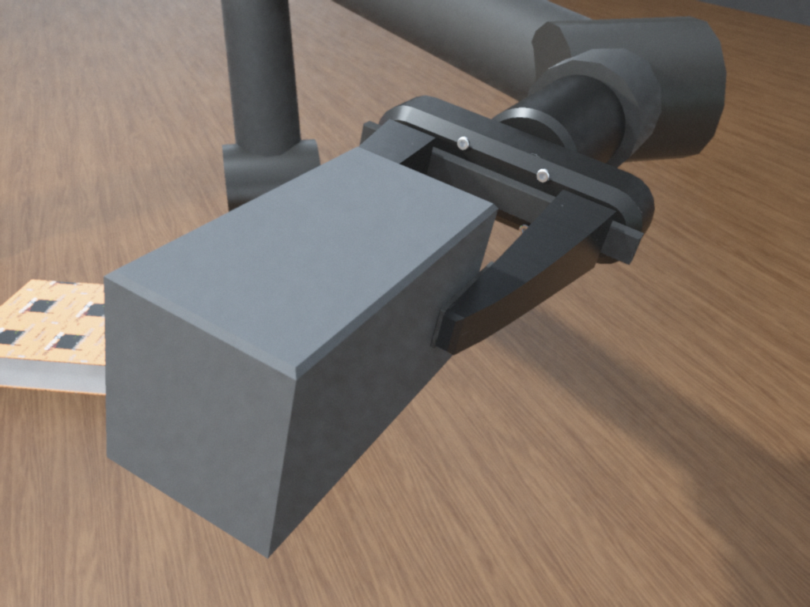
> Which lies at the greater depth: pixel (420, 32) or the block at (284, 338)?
pixel (420, 32)
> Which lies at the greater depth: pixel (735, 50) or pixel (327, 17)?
pixel (327, 17)
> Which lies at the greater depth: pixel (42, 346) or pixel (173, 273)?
pixel (42, 346)
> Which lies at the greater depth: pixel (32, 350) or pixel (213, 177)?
pixel (213, 177)
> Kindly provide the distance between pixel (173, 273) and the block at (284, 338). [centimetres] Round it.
3
